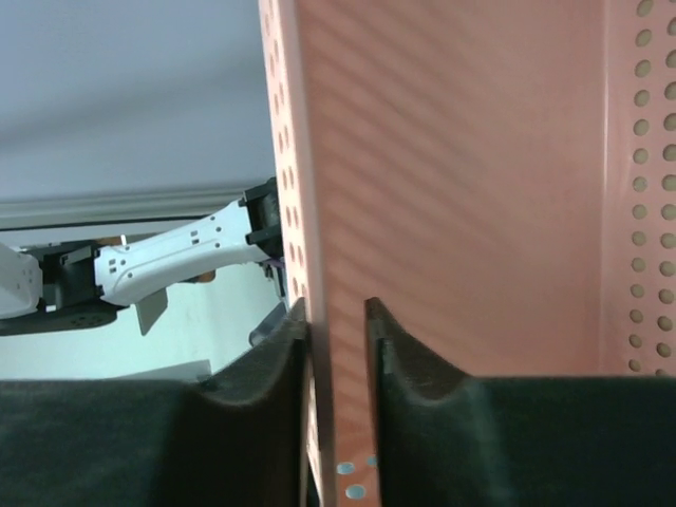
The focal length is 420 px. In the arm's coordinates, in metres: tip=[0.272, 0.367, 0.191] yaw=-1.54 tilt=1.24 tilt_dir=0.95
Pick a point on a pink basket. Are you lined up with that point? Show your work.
Pink basket: at (465, 160)
Going straight down, the gripper lands at: (641, 251)
Offset right in the picture ≈ -0.030 m
Offset up in the picture ≈ 0.047 m
Picture right, in the arm's axes = (cos(yaw), sin(yaw)) = (cos(-1.54), sin(-1.54)) = (0.031, -1.000)
Picture up, in the arm's axes = (-sin(yaw), cos(yaw)) = (1.000, 0.031)
Move = offset right · picture right + offset up · picture up = -0.030 · (0.031, -1.000) + 0.047 · (1.000, 0.031) = (0.046, 0.031) m
New position = tip + move = (0.272, 0.367) + (0.046, 0.031) = (0.318, 0.398) m
Length of the move = √(0.046² + 0.031²) = 0.055 m
Lined up (within 0.02 m)? 0.055 ≥ 0.02, so no
